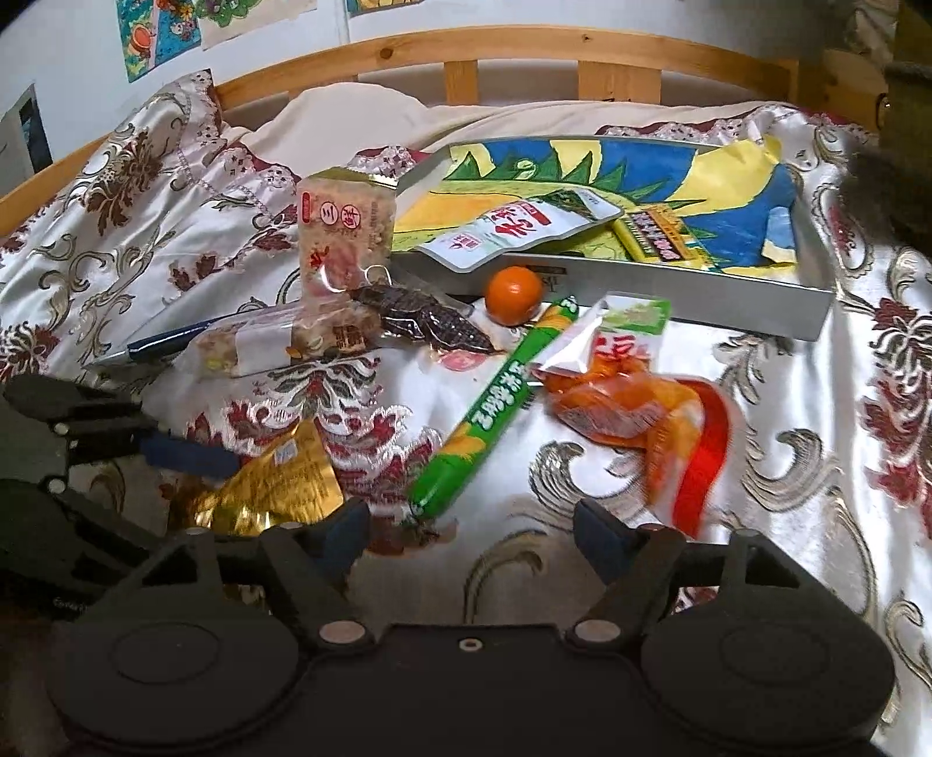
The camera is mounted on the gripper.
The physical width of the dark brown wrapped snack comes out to three centimetres.
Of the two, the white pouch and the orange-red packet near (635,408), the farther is the white pouch.
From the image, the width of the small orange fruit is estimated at three centimetres.
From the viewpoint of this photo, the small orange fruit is twenty-three centimetres away.
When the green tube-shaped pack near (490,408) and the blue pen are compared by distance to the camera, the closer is the green tube-shaped pack.
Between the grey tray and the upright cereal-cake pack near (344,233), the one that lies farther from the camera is the upright cereal-cake pack.
